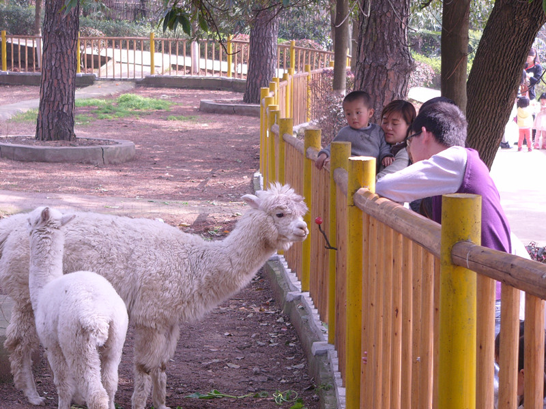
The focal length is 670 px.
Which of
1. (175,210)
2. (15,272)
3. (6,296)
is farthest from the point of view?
(175,210)

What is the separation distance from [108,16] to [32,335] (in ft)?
119

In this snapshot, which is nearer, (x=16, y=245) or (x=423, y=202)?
(x=423, y=202)

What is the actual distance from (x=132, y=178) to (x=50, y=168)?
1643mm

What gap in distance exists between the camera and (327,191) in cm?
446

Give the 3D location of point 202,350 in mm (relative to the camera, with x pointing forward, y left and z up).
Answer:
(5301, 558, -1151)

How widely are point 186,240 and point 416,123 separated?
77.1 inches

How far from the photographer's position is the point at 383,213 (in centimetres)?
255

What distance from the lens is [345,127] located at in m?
5.22

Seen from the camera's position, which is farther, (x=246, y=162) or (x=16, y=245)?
(x=246, y=162)

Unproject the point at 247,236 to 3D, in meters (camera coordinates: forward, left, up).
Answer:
(4.47, 0.17, -0.21)

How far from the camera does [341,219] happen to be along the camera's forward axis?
3834 mm

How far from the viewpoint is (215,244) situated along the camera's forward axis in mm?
4637

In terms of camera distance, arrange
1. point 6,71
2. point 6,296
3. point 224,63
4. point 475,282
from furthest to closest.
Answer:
point 224,63 → point 6,71 → point 6,296 → point 475,282

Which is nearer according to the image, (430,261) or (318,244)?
(430,261)

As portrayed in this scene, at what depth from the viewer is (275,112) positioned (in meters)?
7.43

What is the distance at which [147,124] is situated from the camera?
61.8 feet

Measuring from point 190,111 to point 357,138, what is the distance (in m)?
17.1

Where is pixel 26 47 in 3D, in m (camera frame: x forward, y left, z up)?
(27.78, 10.19, 6.51)

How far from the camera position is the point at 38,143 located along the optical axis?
13266 millimetres

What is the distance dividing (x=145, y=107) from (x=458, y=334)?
20.7m

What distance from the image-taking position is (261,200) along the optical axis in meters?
4.50

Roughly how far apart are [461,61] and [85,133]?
11.8 metres
